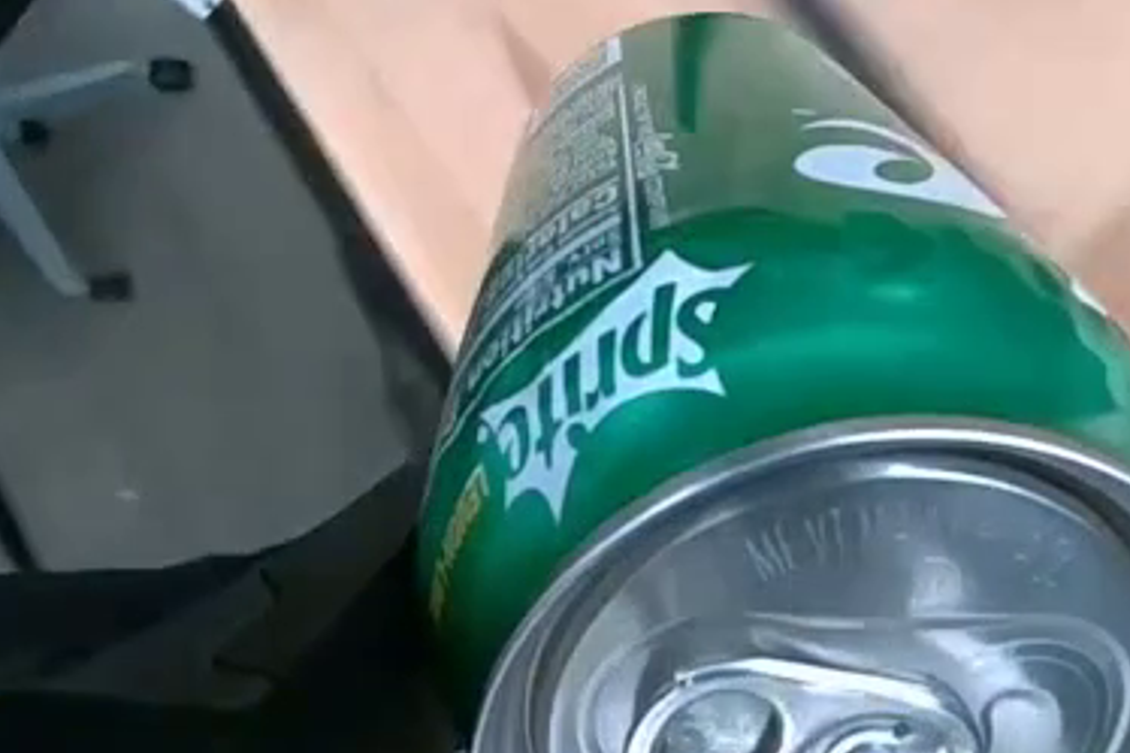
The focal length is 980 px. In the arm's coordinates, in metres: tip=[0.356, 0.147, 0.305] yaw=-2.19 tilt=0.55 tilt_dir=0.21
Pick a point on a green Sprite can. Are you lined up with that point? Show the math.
Green Sprite can: pixel (784, 346)
Where the gripper would land: (808, 481)
Offset right in the image ≈ 0.013 m (measured in the arm's xy plane; from this camera angle, the point appears left of the landing spot)
Offset up in the image ≈ 0.016 m
Image right, in the arm's axes = (cos(yaw), sin(yaw)) = (cos(-2.19), sin(-2.19)) = (-0.580, -0.814)
Image up, in the arm's axes = (-sin(yaw), cos(yaw)) = (0.814, -0.580)
Move = offset right × image right + offset up × image up = 0.013 × (-0.580, -0.814) + 0.016 × (0.814, -0.580) = (0.005, -0.020) m
Target = tip + move = (0.356, 0.147) + (0.005, -0.020) = (0.361, 0.127) m
Distance to move = √(0.005² + (-0.020)²) = 0.021 m
Lined up (within 0.02 m)? 0.021 ≥ 0.02, so no
